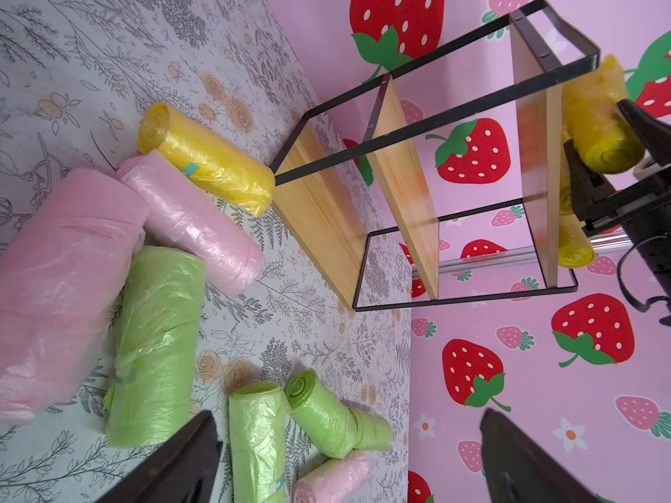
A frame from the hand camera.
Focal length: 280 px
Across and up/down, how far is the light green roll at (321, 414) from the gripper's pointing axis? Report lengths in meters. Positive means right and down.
(-0.043, 0.237)
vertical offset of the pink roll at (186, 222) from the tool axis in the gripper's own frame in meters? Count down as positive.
-0.005
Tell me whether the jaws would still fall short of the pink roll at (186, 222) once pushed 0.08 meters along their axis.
yes
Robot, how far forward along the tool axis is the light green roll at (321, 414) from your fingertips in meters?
0.175
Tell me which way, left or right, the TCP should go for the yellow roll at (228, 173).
left
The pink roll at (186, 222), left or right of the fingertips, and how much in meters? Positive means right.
-0.146
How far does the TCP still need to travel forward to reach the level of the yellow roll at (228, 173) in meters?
0.236
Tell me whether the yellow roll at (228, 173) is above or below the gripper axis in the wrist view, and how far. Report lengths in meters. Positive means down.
-0.032
